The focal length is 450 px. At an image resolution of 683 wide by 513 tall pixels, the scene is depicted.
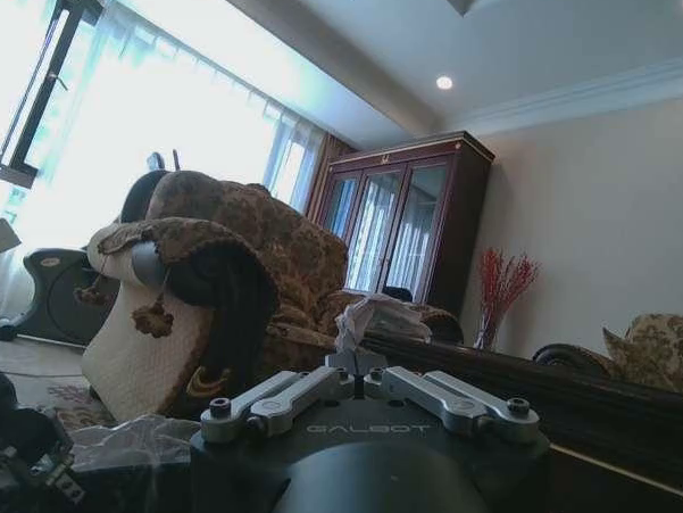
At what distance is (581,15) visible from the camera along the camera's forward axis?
2.51 meters

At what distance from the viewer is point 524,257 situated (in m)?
3.02

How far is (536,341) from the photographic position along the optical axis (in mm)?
2761

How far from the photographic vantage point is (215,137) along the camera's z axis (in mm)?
3724

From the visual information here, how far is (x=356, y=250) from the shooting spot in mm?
3767

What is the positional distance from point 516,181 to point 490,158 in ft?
0.95

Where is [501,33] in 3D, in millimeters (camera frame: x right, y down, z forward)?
(1005, -1401, 2803)

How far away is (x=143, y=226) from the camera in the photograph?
3.844 ft

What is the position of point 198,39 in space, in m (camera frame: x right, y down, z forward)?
(-1.082, -1.640, 3.316)

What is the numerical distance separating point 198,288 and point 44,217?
250.6cm

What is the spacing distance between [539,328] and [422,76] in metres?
2.04

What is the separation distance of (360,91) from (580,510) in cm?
337.1

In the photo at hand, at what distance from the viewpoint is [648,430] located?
0.53m

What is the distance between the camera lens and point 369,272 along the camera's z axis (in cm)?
356.7

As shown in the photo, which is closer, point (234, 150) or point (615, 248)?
point (615, 248)

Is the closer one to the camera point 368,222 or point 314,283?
point 314,283

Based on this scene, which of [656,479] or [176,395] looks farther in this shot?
[176,395]

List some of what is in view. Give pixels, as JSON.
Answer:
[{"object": "small white scrap", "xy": [365, 320]}]
